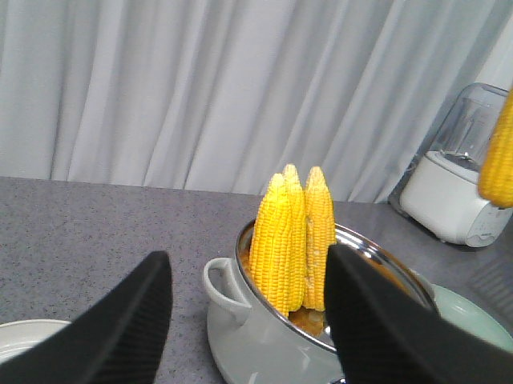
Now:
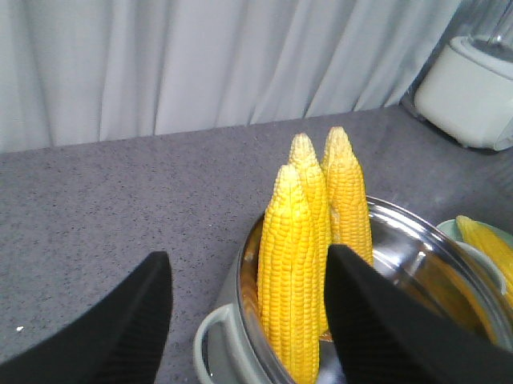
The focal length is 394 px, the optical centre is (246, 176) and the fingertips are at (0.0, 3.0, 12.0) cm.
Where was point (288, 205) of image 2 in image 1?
[275, 196]
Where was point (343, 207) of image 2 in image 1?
[316, 218]
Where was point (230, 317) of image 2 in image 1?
[229, 264]
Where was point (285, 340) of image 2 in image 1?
[265, 285]
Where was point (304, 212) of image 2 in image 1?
[286, 202]
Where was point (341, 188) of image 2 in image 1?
[315, 204]
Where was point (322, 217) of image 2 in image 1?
[300, 218]
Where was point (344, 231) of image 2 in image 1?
[315, 236]
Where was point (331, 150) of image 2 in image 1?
[310, 180]
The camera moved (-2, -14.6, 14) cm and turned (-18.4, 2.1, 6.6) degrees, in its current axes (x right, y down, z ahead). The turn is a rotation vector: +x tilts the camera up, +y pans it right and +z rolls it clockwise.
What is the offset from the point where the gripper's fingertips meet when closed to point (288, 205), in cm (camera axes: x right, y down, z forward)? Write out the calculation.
Same point in image 1: (275, 196)
Lens distortion: small
Corrected for the turn = (275, 196) rotated by (18.4, -2.1, -6.6) degrees = (256, 64)
Parallax in y = 64 - 205 = -141 px
Pixels from centre = 64 - 176 = -112 px
Depth = (focal length * move down - pixels from centre * move ahead) / parallax = (394 * (-14.6) - (-112) * 14) / (-141) = (-5752.4 - (-1568)) / (-141) = -4184.4 / (-141) = 29.7 cm
Right of the camera = (x - centre x) * depth / focal length = (288 - 246) * 29.7 / 394 = 3.2 cm
Down from the camera = (y - centre y) * depth / focal length = (205 - 176) * 29.7 / 394 = 2.2 cm
From the fingertips = (right, down, depth) - fingertips = (3.2, 2.2, 29.7) - (0.0, 3.0, 12.0) = (3.2, -0.8, 17.7) cm
Would closing now pinch that exact spot? no
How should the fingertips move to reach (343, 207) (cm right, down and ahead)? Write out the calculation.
Same point in image 1: (316, 218)
Lens distortion: small
Corrected for the turn = (316, 218) rotated by (18.4, -2.1, -6.6) degrees = (299, 83)
Parallax in y = 83 - 207 = -124 px
Pixels from centre = 83 - 176 = -93 px
Depth = (focal length * move down - pixels from centre * move ahead) / parallax = (394 * (-14.6) - (-93) * 14) / (-124) = (-5752.4 - (-1302)) / (-124) = -4450.4 / (-124) = 35.9 cm
Right of the camera = (x - centre x) * depth / focal length = (343 - 246) * 35.9 / 394 = 8.8 cm
Down from the camera = (y - centre y) * depth / focal length = (207 - 176) * 35.9 / 394 = 2.8 cm
From the fingertips = (right, down, depth) - fingertips = (8.8, 2.8, 35.9) - (0.0, 3.0, 12.0) = (8.8, -0.2, 23.9) cm
Would closing now pinch that exact spot? no
